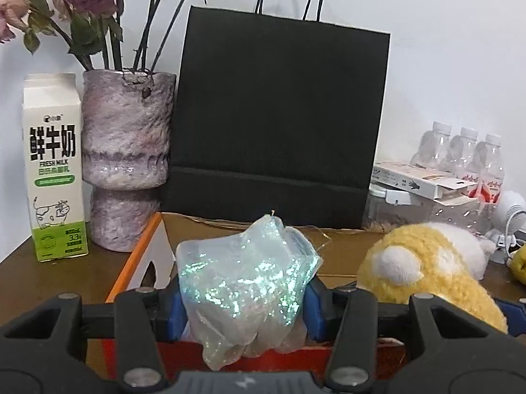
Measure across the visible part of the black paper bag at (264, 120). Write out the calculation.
True size ≈ 25.1 cm
Endpoints: (174, 108), (377, 135)
Size in the image = √((377 − 174)² + (135 − 108)²) = 205 px
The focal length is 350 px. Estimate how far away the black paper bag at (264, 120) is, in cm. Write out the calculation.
Distance from the camera = focal length × true size / size in the image = 350 × 25.1 / 205 = 42.9 cm
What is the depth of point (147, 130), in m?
0.41
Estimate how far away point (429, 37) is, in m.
0.49
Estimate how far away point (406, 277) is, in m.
0.16
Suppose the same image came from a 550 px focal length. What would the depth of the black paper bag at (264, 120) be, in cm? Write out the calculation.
Distance from the camera = focal length × true size / size in the image = 550 × 25.1 / 205 = 67.3 cm
